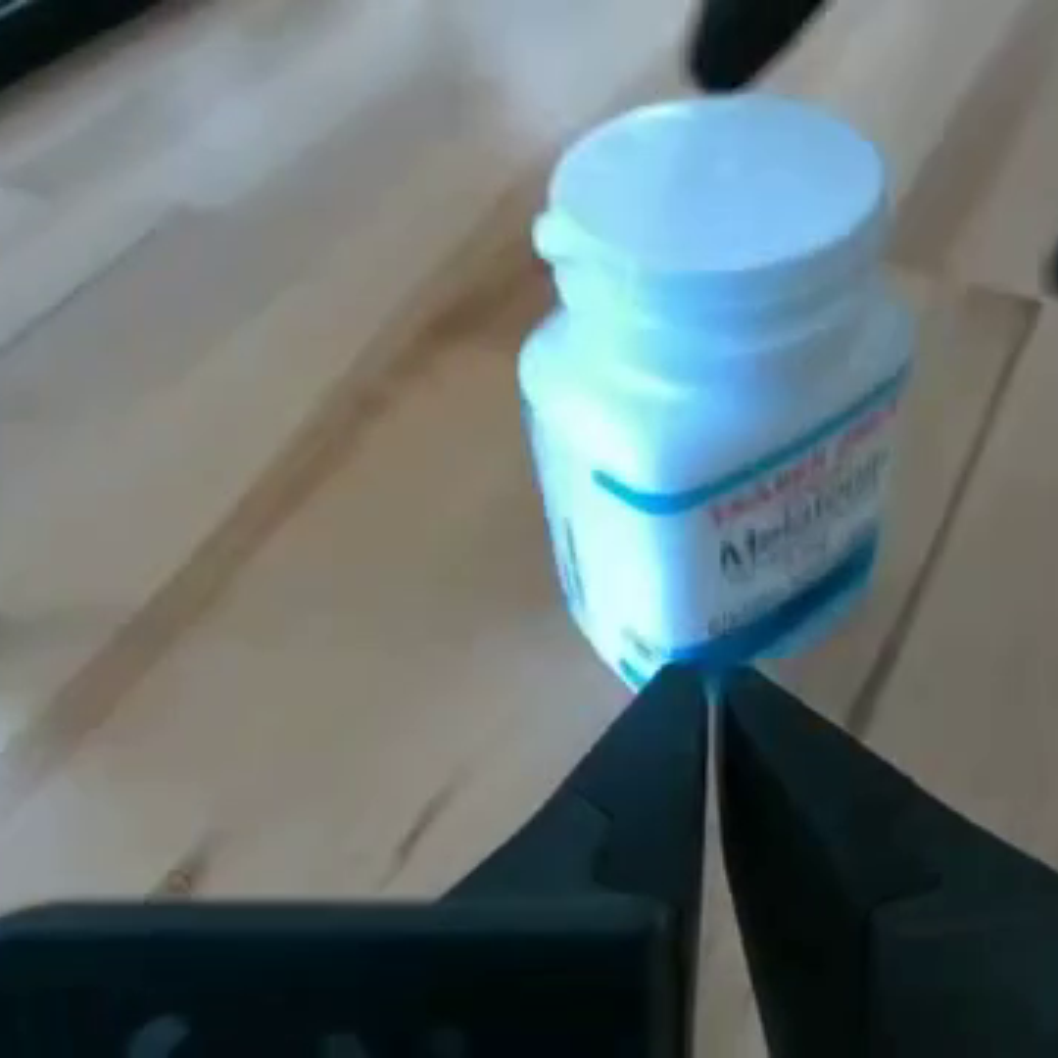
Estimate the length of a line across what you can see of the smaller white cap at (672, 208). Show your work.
Actual size ≈ 3.9 cm
Endpoints: (537, 228), (883, 179)
Size in pixels = √((883 − 537)² + (228 − 179)²) = 349 px
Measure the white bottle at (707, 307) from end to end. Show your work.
Actual size ≈ 8.2 cm
Endpoints: (667, 103), (775, 654)
Size in pixels = √((775 − 667)² + (654 − 103)²) = 561 px
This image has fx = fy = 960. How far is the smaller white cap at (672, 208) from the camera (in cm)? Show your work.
Depth = focal length × actual size ÷ size in pixels = 960 × 3.9 ÷ 349 = 10.7 cm
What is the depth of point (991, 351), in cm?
20.9
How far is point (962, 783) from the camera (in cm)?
14.7
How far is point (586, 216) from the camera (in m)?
0.11
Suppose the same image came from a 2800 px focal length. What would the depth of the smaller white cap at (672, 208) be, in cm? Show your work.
Depth = focal length × actual size ÷ size in pixels = 2800 × 3.9 ÷ 349 = 31.3 cm
